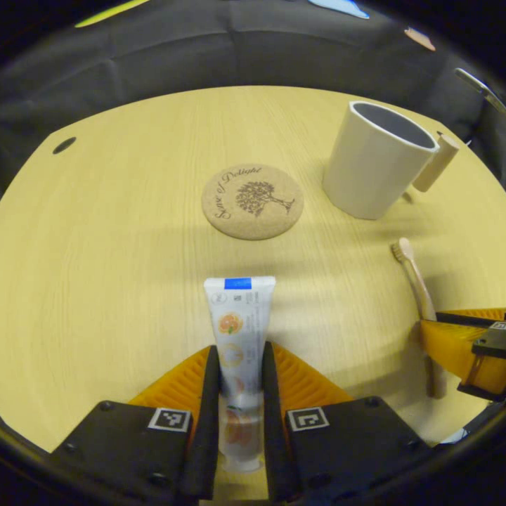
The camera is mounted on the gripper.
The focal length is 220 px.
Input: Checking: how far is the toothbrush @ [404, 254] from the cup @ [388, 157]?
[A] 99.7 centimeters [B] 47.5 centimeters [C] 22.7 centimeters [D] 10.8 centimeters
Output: [D]
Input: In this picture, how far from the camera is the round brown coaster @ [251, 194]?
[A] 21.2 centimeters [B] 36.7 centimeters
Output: [A]
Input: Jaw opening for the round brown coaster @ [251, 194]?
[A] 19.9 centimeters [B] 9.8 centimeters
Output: [B]
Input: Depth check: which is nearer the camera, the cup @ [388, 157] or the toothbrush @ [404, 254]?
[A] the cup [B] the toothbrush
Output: [A]
